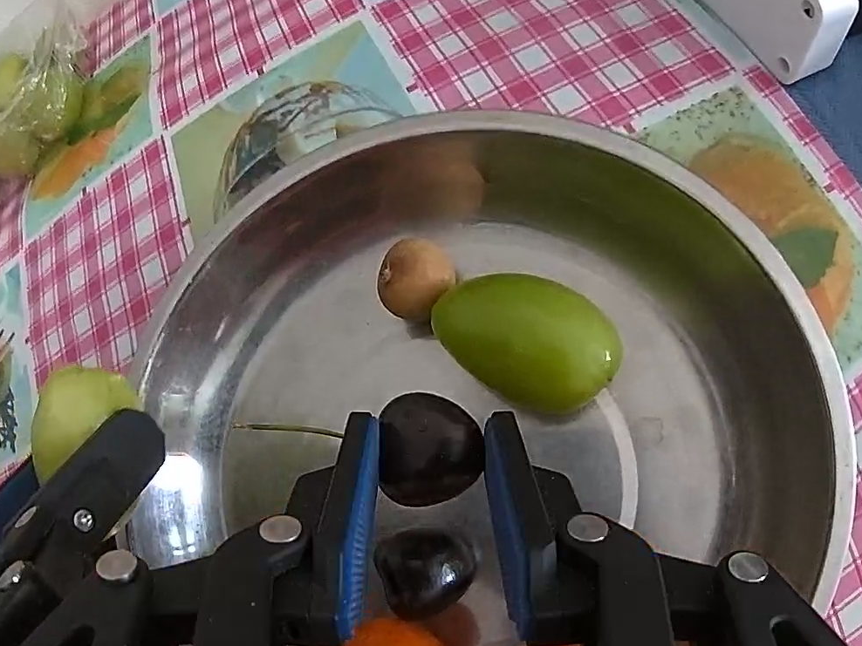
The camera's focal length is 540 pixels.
(1) Would a 16 millimeters slot accommodate the smooth oval green fruit located at 526,336 widthwise?
[A] Yes
[B] No
Solution: B
(2) What's the end-to-end length of the smooth oval green fruit located at 526,336?
[A] 51 millimeters
[B] 428 millimeters
[C] 104 millimeters
[D] 211 millimeters
Solution: A
(3) How far does the camera sit from the smooth oval green fruit located at 526,336?
[A] 99 millimeters
[B] 141 millimeters
Solution: B
(4) Find the depth of the steel bowl located at 715,445.
[A] 296 millimeters
[B] 604 millimeters
[C] 1234 millimeters
[D] 145 millimeters
Solution: D
(5) How far away from the viewer does the dark plum located at 425,567 sit?
[A] 24 millimeters
[B] 77 millimeters
[C] 139 millimeters
[D] 43 millimeters
Solution: C
